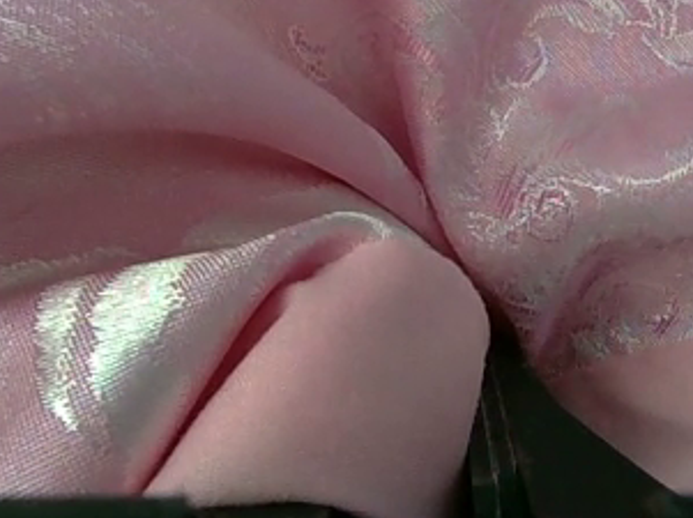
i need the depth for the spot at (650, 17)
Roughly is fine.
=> 0.14 metres or so.
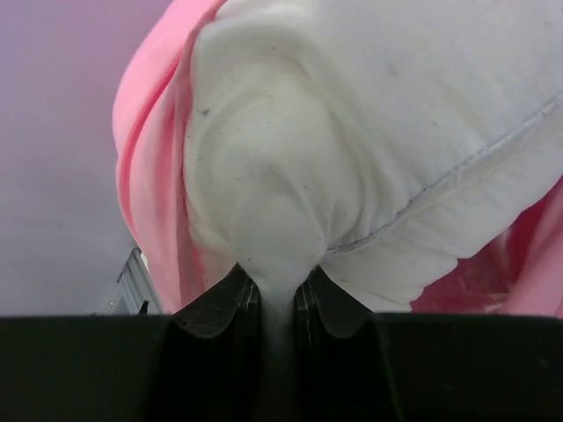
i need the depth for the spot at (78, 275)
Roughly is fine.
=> 0.71 metres or so.
